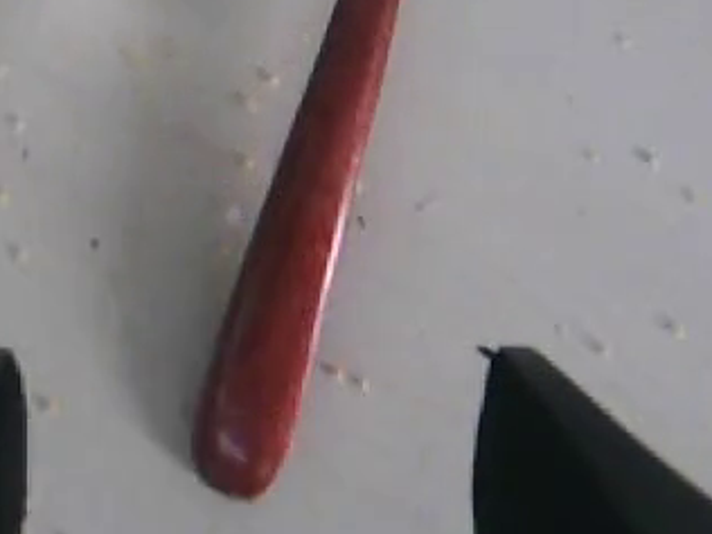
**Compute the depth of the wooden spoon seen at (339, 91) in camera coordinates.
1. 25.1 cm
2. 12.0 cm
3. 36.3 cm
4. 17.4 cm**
4

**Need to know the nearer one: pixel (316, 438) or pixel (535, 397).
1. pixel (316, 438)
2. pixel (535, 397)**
2

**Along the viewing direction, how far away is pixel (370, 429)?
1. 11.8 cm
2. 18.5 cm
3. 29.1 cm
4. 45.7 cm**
2

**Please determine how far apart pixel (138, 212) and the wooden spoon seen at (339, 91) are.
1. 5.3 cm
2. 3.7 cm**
2

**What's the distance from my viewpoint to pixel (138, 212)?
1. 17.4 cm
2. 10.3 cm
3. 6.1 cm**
1

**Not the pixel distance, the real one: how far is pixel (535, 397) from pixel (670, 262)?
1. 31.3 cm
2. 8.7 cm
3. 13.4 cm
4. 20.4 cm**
2

